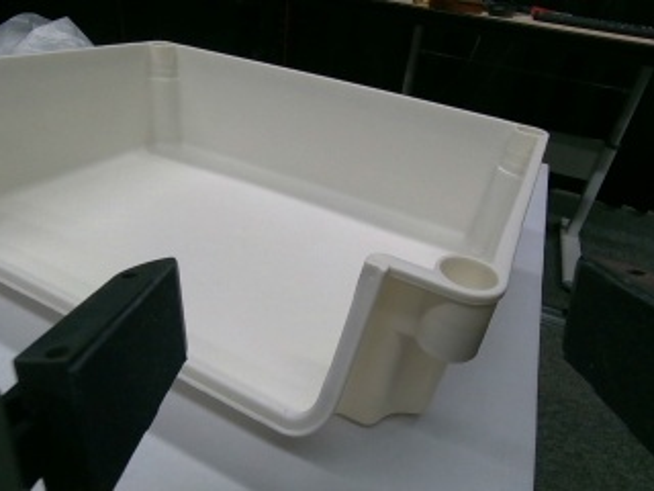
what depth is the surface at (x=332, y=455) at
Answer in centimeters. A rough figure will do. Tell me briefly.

Estimated at 16 centimetres.

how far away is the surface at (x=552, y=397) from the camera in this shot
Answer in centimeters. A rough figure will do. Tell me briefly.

Roughly 113 centimetres from the viewpoint.

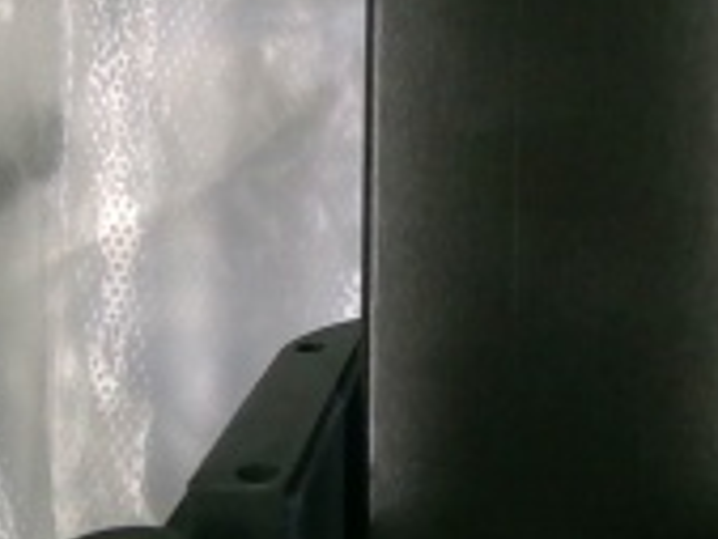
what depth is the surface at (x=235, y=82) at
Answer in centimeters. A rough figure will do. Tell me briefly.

Estimated at 13 centimetres.

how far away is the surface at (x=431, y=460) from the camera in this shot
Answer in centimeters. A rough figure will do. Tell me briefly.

Roughly 8 centimetres from the viewpoint.

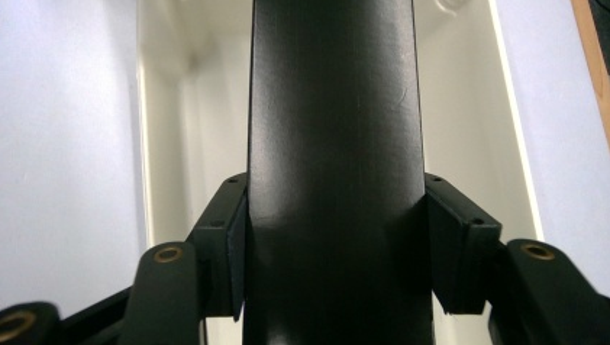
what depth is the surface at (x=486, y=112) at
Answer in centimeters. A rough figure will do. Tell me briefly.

Estimated at 20 centimetres.

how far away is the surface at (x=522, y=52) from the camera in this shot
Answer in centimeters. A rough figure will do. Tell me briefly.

Roughly 30 centimetres from the viewpoint.

